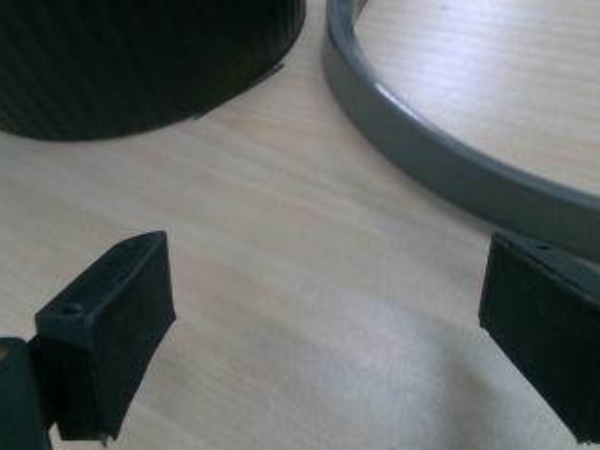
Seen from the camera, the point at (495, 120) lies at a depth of one hundred sixty-eight millimetres.
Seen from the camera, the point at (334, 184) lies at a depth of one hundred fifty-six millimetres.
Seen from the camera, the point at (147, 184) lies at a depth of one hundred sixty-two millimetres.
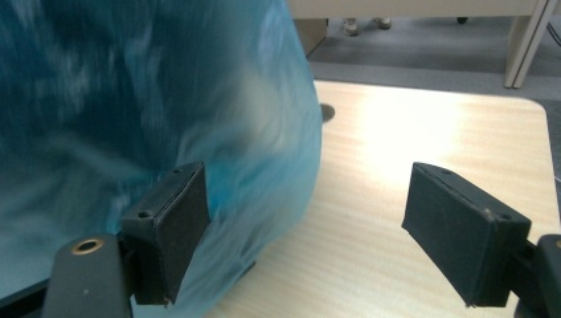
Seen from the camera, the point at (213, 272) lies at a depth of one hundred seventy-three millimetres.
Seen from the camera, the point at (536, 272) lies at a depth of sixty millimetres.
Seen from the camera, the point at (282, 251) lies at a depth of two hundred fifty-six millimetres.
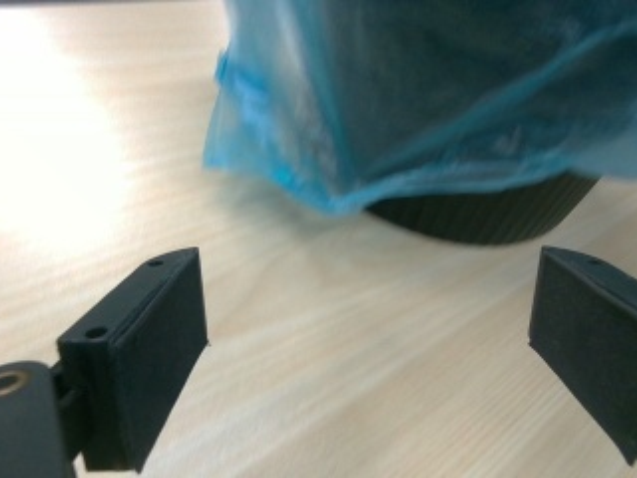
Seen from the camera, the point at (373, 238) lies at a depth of two hundred thirty-eight millimetres.
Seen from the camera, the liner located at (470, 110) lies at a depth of one hundred seventy-one millimetres.
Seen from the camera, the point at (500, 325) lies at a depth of two hundred eleven millimetres.
